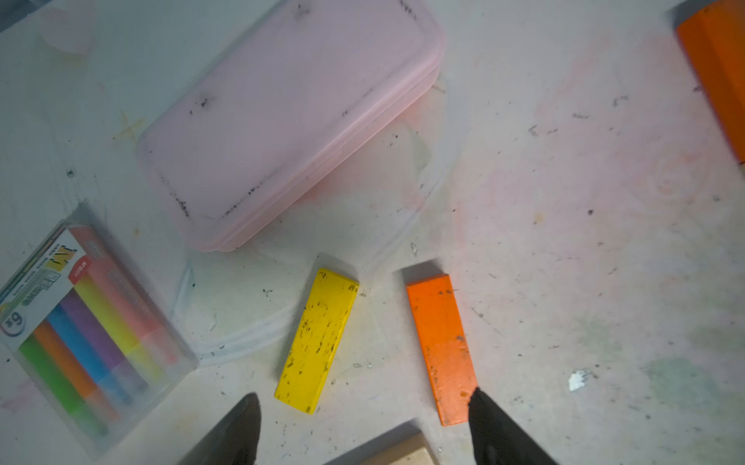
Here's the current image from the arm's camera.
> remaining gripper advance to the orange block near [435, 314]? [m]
0.07 m
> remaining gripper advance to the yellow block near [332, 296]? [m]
0.08 m
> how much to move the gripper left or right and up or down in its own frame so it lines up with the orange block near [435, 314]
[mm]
right: 46 mm, down: 23 mm
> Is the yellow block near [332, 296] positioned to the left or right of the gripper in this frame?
left
